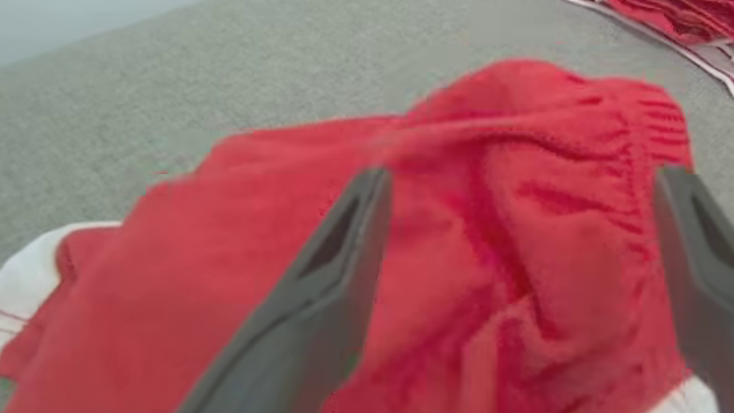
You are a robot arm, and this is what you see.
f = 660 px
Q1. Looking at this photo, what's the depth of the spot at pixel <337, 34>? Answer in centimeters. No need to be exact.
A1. It's roughly 33 cm from the lens.

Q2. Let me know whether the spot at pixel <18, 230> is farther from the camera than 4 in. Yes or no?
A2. Yes

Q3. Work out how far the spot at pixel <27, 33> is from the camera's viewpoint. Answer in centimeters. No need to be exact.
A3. Estimated at 46 cm.

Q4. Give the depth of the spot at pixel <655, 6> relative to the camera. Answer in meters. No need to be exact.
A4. 0.32 m.

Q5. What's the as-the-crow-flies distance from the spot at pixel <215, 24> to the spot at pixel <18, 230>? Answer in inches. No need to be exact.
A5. It comes to 6 in.

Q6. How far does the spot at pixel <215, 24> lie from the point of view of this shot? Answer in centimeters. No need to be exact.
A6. I'd estimate 34 cm.

